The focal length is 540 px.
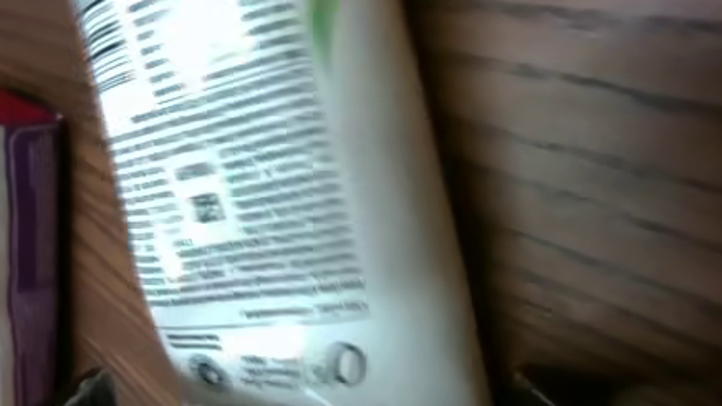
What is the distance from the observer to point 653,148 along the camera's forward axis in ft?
0.287

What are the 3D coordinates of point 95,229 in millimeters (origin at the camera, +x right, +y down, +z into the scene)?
(-84, 8, 162)

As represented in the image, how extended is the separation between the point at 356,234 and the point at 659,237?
48mm

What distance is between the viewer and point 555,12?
0.300ft

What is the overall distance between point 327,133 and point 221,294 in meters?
0.031

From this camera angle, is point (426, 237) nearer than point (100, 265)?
Yes

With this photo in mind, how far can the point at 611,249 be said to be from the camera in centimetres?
9.2

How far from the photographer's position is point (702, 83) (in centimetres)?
8.3

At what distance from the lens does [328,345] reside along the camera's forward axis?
0.270 ft

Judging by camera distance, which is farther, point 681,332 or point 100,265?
point 100,265

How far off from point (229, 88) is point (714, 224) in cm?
7.5

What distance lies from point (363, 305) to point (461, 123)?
0.132 ft

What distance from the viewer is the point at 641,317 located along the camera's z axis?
9.1 cm

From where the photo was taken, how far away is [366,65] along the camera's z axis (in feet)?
0.266

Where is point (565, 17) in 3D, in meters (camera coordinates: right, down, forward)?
(0.033, -0.030, 0.091)

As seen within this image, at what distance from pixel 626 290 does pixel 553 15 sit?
0.153 feet

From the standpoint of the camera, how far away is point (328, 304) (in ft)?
0.268

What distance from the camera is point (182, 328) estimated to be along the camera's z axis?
9.0 centimetres

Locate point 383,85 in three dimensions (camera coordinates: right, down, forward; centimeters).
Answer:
(0.3, -1.8, 8.3)

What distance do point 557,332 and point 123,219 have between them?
0.396 ft

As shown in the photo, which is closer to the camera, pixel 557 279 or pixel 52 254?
pixel 557 279
